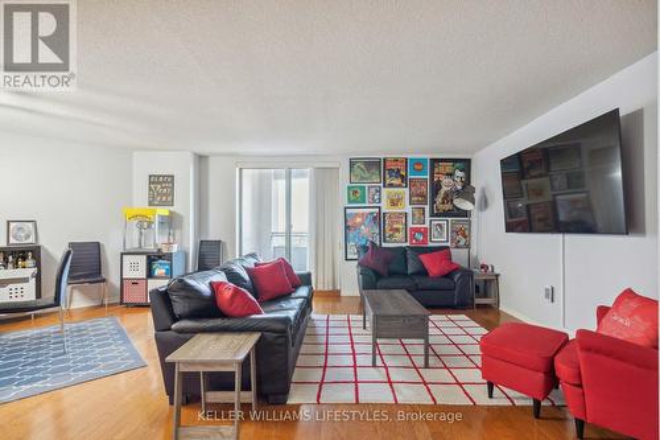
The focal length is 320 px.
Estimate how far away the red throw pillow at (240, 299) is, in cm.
238.9
